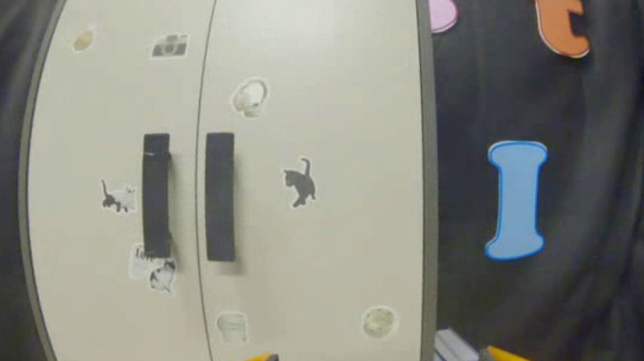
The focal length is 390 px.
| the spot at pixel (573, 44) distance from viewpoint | 31.8 inches |
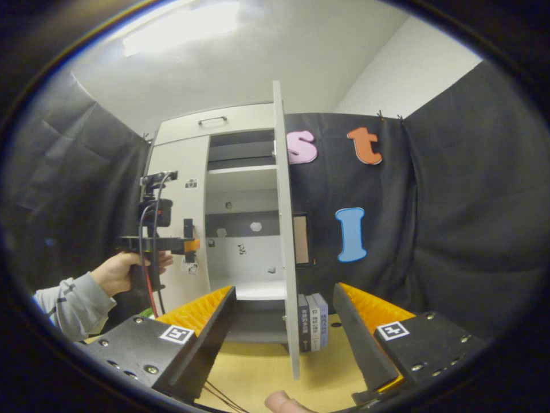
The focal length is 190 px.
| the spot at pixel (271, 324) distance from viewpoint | 26.0 inches |
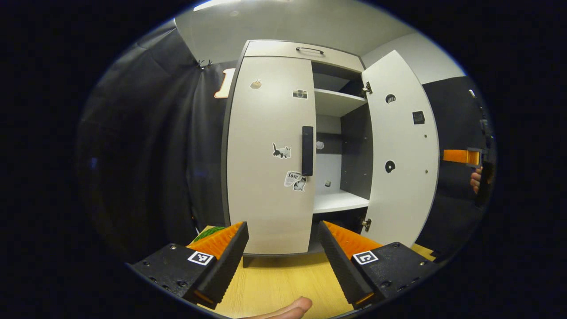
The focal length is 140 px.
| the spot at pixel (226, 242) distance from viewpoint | 3.7 inches |
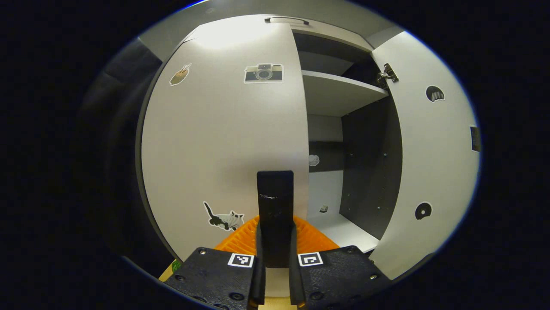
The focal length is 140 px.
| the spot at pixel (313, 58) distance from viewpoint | 12.0 inches |
